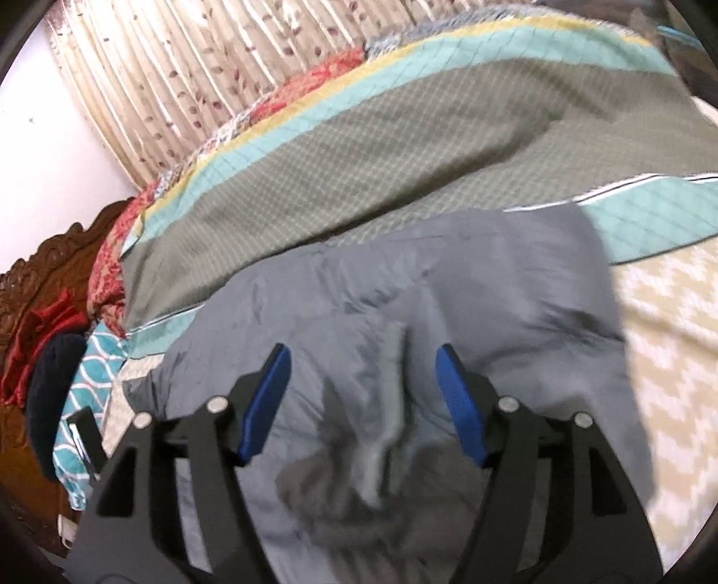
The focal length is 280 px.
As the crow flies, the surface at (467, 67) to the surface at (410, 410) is 37.7 cm.
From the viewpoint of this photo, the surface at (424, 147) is 29.7 cm away.
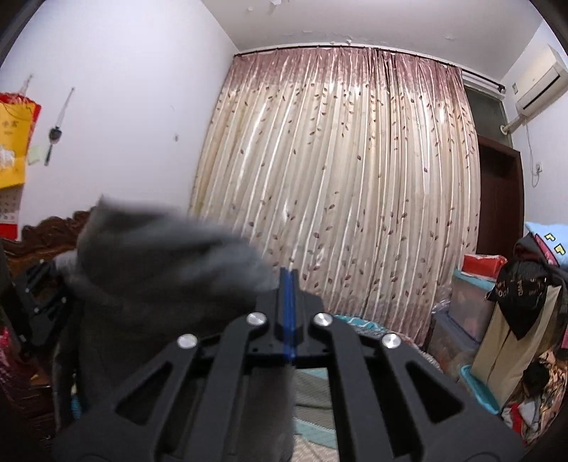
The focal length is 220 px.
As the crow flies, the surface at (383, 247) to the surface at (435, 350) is 77.2 cm.
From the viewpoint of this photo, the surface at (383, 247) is 132.4 cm away.
